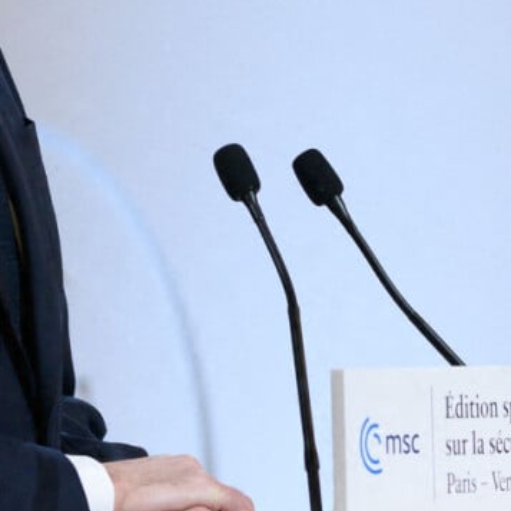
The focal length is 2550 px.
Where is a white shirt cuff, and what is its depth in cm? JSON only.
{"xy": [96, 501], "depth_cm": 191.2}
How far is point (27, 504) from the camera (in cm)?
185.7
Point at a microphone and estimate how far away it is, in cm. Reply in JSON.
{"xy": [245, 193], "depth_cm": 227.4}
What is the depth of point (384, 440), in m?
1.833
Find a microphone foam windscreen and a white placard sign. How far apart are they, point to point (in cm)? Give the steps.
Microphone foam windscreen: pixel (235, 172), depth ≈ 227.2 cm
White placard sign: pixel (504, 453), depth ≈ 189.2 cm
Gap across the image ≈ 33.2 cm
Depth gap = 227.2 - 189.2 = 38.0 cm
Straight-line distance = sqrt(gap across the image^2 + depth gap^2) = sqrt(33.2^2 + 38.0^2) = 50.5 cm
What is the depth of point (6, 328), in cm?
217.7
